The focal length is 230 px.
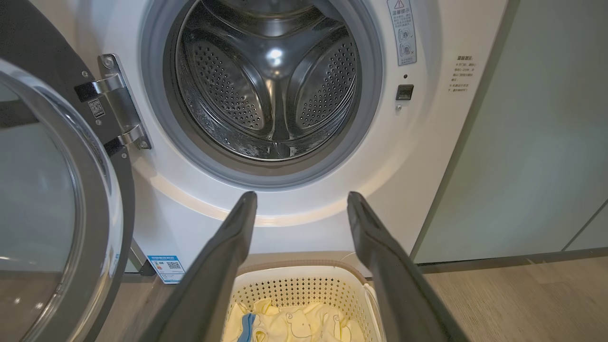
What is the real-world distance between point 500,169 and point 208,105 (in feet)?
1.74

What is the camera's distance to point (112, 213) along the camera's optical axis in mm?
234

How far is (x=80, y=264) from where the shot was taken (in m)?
0.26

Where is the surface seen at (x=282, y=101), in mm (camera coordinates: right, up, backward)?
(-33, 109, -396)

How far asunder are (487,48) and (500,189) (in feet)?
0.91

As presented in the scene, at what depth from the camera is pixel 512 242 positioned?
0.53 meters

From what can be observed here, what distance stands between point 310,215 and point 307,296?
0.21 meters

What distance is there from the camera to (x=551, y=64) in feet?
0.98

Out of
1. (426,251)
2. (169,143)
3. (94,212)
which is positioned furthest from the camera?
(426,251)

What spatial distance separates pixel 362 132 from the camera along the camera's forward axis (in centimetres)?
37.1

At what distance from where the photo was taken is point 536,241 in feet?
1.74

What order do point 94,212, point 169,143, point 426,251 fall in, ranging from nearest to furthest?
point 94,212, point 169,143, point 426,251

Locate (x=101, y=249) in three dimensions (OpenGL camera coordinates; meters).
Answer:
(-0.212, -0.088, -0.238)

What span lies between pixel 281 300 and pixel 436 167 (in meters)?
0.43

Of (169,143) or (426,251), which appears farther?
(426,251)

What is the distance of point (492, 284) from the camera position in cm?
59.3

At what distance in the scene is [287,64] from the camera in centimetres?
35.9

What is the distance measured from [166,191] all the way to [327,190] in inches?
11.29

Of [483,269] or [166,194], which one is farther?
[483,269]

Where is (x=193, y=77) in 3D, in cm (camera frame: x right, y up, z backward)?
(-17.8, 14.6, -37.7)

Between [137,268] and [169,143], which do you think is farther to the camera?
[137,268]

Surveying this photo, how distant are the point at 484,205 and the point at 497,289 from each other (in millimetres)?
315

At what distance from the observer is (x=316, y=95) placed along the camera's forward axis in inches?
14.86
